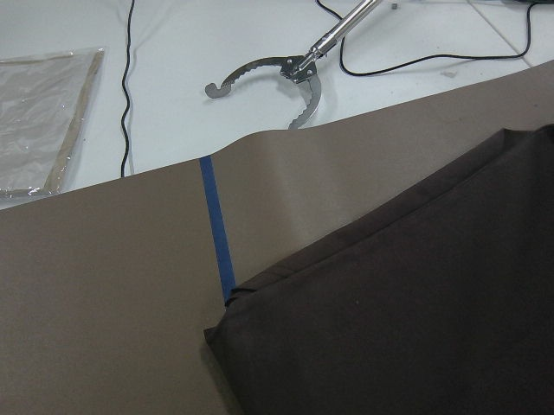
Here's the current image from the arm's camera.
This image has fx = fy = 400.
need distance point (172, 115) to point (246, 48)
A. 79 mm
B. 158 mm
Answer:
B.
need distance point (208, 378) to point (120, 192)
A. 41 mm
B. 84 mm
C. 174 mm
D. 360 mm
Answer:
C.
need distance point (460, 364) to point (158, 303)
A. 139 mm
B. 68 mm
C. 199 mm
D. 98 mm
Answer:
C.
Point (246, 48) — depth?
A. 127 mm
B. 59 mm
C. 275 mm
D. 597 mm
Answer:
D.
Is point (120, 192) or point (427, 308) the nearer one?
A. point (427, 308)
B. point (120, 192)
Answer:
A.
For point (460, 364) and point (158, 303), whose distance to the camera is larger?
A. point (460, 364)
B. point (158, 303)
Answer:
B.
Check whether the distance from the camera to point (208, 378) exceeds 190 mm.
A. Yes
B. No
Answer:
A.
